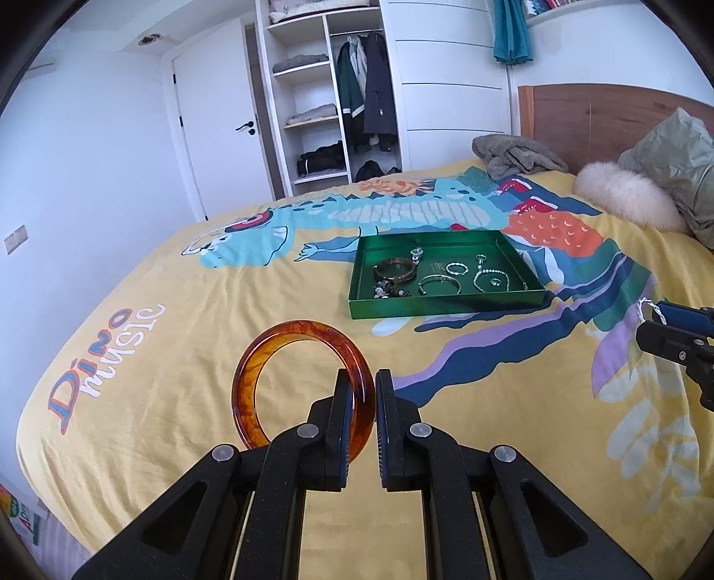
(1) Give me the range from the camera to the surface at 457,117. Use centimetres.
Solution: Approximately 131.2 centimetres.
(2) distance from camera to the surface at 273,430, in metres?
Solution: Approximately 0.265 metres.
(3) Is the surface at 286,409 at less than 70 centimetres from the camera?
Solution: Yes.
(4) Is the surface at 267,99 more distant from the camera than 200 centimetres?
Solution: No.
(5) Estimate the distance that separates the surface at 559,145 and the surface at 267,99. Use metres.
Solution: Approximately 1.601 metres.
